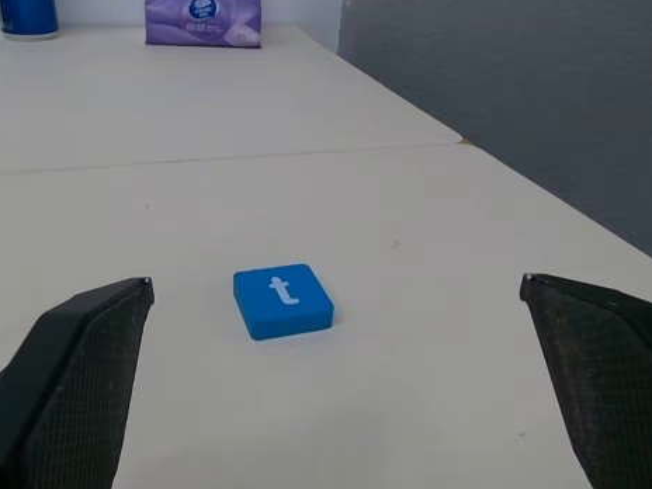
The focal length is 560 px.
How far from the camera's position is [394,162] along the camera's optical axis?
0.351m

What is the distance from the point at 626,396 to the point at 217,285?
0.549 feet

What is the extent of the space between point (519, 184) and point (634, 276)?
0.314 feet

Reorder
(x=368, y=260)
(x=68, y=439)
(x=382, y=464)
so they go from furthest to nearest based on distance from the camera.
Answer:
(x=368, y=260) → (x=382, y=464) → (x=68, y=439)

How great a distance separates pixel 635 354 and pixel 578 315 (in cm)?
1.4

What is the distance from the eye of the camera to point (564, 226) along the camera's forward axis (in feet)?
0.984

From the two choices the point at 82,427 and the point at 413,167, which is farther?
the point at 413,167

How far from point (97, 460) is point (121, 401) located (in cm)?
1.2

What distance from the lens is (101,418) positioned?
2.98 inches

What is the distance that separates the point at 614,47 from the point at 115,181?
0.382m

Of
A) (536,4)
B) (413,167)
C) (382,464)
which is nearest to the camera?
(382,464)

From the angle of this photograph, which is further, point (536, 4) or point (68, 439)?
point (536, 4)

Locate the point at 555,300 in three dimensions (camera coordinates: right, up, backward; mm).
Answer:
(38, -9, -95)

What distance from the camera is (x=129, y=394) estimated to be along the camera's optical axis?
90 mm

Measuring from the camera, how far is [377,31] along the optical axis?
2.189 ft

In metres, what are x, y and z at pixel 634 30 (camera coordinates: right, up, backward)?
(0.226, 0.158, -0.422)

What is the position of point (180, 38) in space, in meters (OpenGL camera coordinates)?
(-0.151, 0.214, -0.563)

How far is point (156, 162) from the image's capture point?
31.5 cm

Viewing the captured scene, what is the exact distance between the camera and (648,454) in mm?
73

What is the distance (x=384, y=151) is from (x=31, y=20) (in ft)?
1.327

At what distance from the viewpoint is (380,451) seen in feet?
0.517

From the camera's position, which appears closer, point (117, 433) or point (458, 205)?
point (117, 433)

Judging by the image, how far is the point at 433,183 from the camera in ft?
1.077
